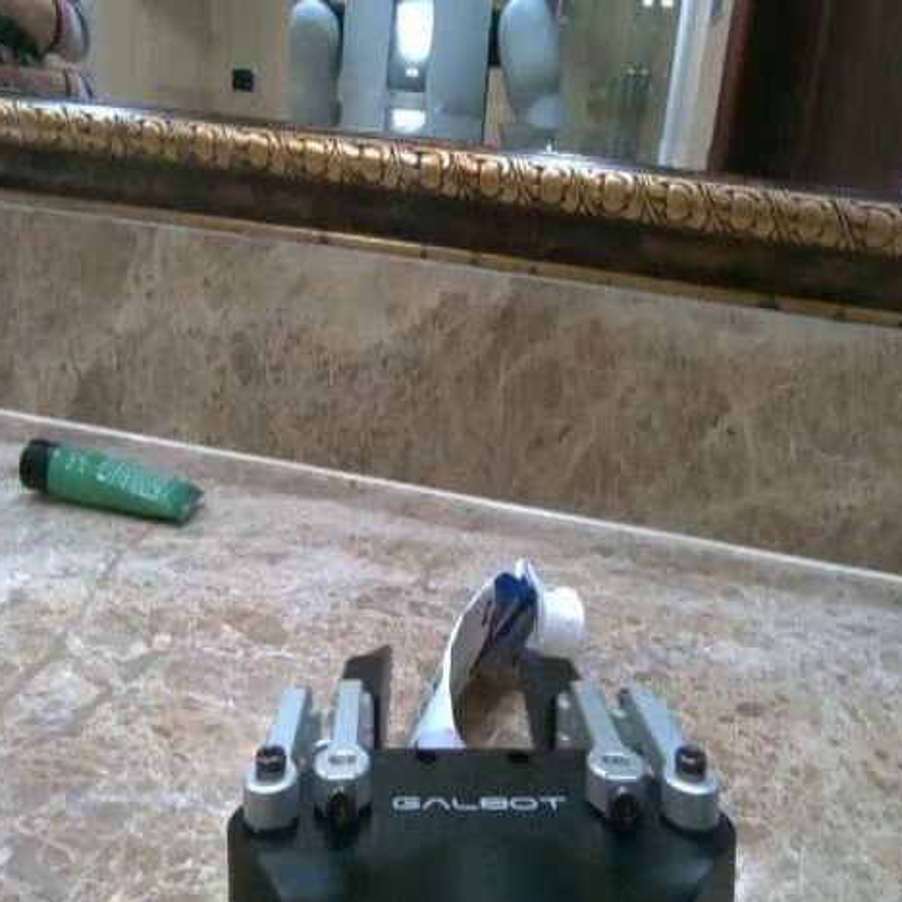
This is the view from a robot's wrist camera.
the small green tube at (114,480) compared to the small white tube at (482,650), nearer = the small white tube
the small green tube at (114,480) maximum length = 0.10 m
